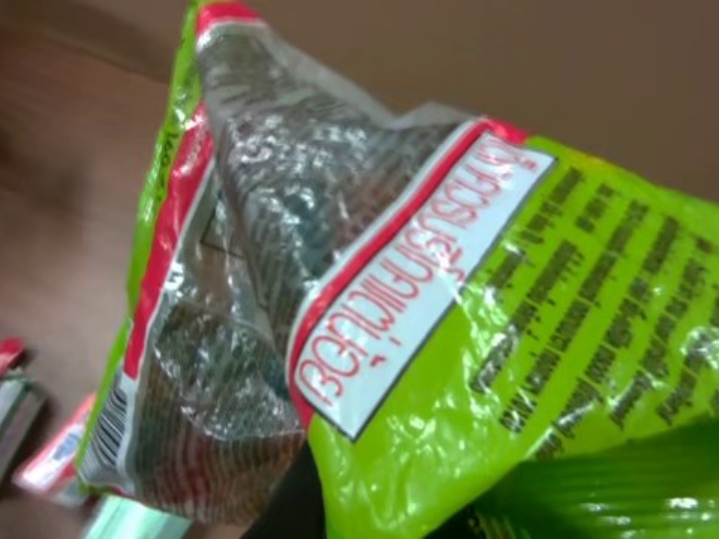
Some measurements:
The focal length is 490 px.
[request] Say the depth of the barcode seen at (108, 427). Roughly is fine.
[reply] around 113 mm
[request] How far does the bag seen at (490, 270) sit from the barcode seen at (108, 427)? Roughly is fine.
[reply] around 96 mm
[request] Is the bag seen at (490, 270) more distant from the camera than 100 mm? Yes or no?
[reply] no
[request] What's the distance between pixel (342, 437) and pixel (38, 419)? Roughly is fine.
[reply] around 459 mm
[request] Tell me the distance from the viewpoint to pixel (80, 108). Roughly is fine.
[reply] around 659 mm
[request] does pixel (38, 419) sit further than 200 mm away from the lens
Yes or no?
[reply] yes
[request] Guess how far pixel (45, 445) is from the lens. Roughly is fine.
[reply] around 365 mm
